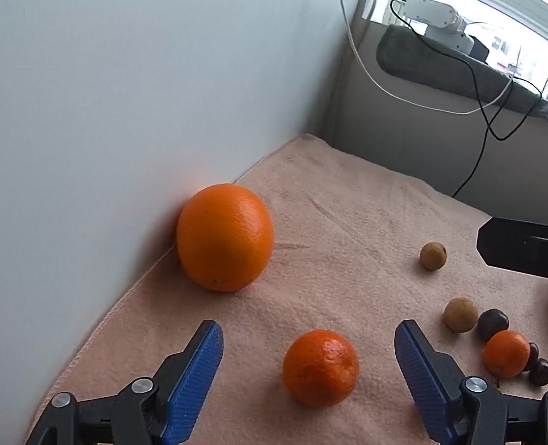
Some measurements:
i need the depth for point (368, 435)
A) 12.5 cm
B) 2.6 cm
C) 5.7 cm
A
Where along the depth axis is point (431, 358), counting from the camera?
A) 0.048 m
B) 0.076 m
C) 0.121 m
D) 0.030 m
B
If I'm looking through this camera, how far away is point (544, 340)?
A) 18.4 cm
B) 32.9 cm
A
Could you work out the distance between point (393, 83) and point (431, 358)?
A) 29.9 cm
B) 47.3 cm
B
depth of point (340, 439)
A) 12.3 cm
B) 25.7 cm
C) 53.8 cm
A
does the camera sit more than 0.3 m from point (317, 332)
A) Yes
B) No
B
